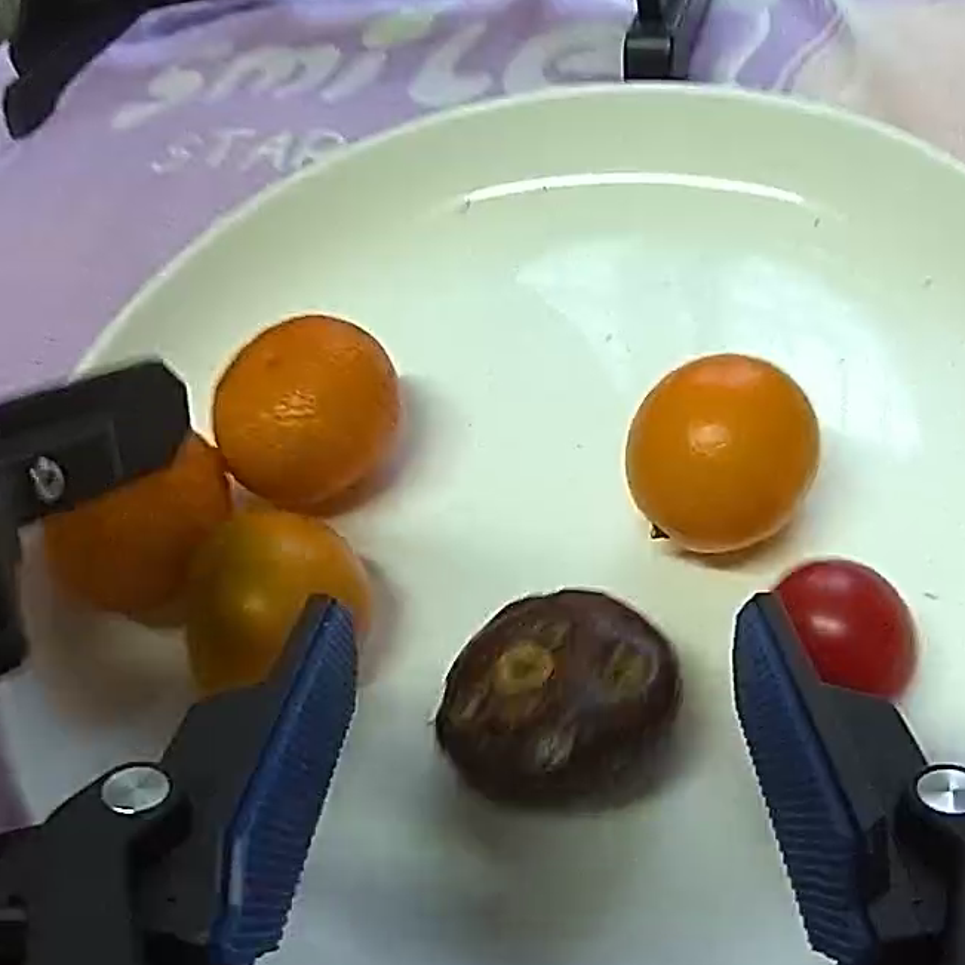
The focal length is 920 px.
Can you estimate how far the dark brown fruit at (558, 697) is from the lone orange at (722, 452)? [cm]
It's about 5.4 centimeters.
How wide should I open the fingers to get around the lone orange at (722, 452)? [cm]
Close to 3.8 centimeters.
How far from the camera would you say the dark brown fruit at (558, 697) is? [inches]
About 5.7 inches from the camera.
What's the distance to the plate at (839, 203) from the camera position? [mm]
Roughly 231 millimeters from the viewpoint.
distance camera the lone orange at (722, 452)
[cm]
16.6 centimeters, roughly.
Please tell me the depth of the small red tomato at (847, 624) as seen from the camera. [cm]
The small red tomato at (847, 624) sits about 14.1 centimeters away.
